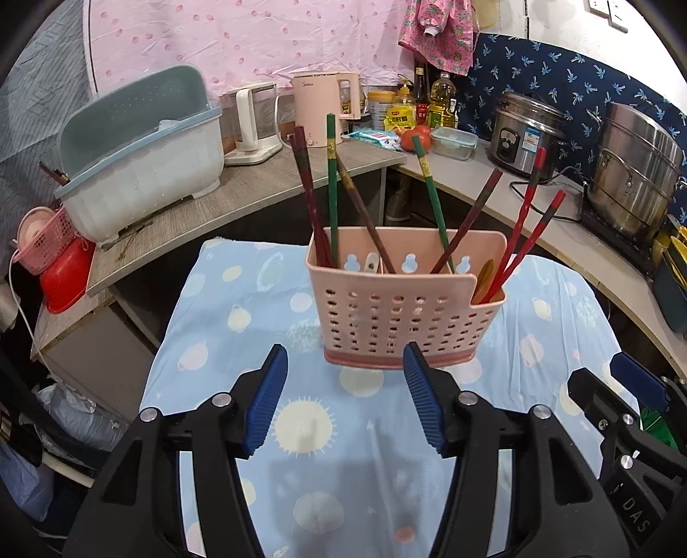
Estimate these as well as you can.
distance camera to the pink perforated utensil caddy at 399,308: 22.6 cm
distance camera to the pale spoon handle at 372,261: 26.5 cm
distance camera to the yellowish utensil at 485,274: 25.5 cm
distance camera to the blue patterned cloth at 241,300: 35.7 cm
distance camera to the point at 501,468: 18.8 cm
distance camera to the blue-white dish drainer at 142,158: 35.2 cm
